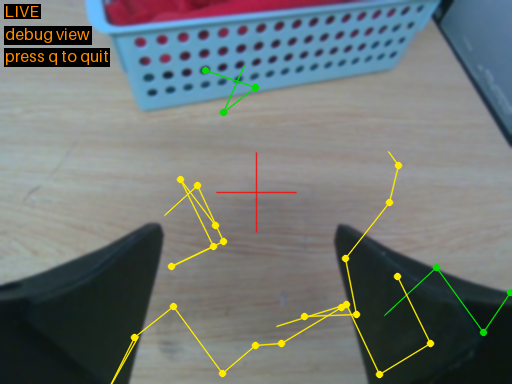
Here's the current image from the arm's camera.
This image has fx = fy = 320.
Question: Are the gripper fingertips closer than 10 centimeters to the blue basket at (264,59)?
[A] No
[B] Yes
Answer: A

